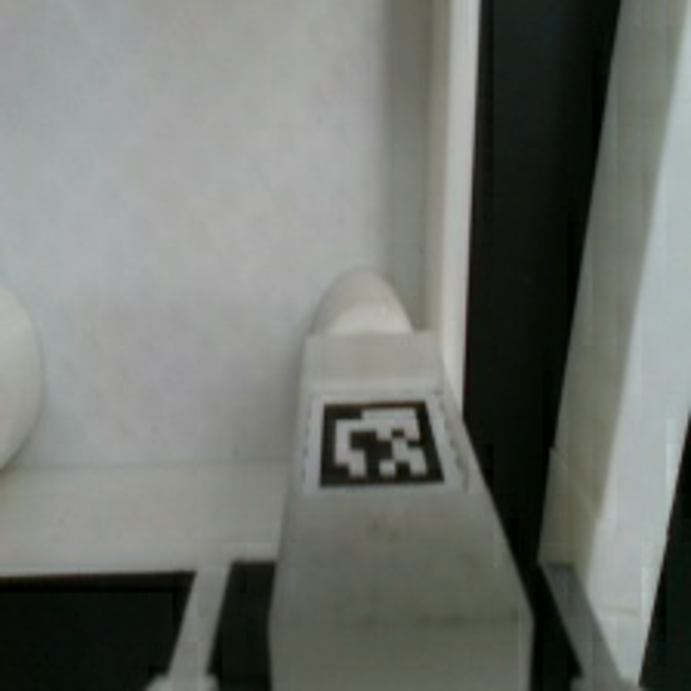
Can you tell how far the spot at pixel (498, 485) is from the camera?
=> 0.165 m
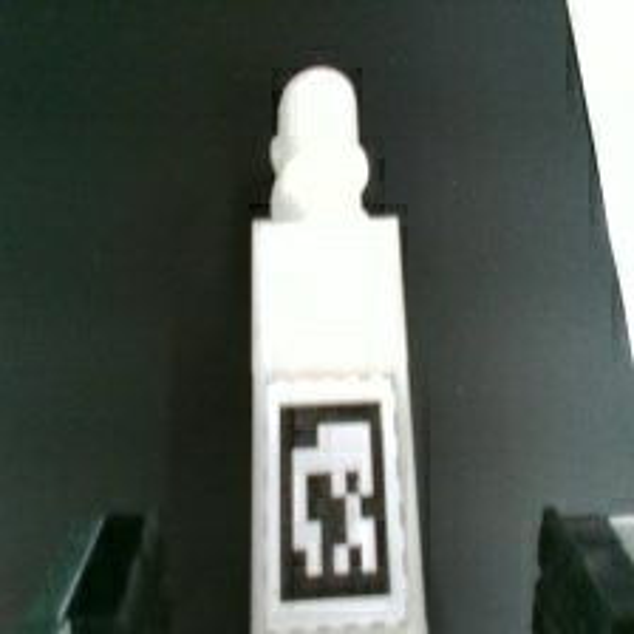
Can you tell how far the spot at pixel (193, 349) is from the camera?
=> 0.120 m
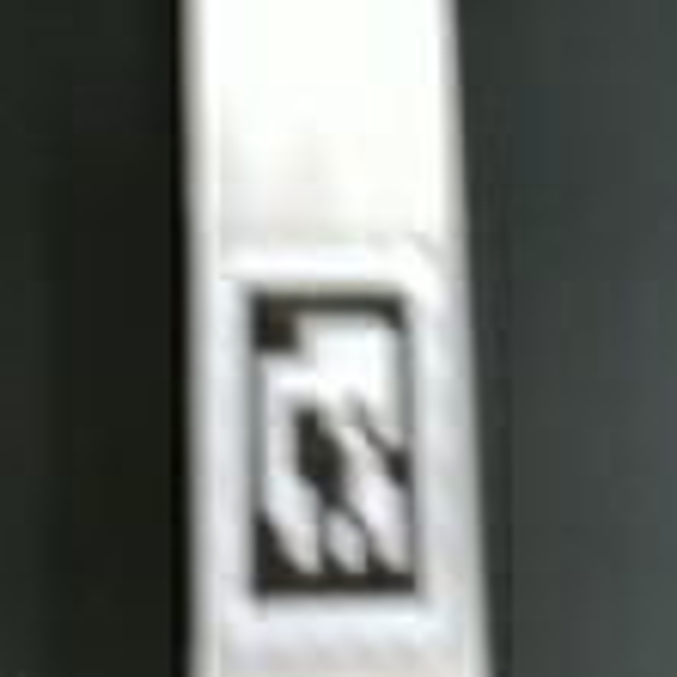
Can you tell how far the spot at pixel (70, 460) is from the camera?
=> 0.138 m
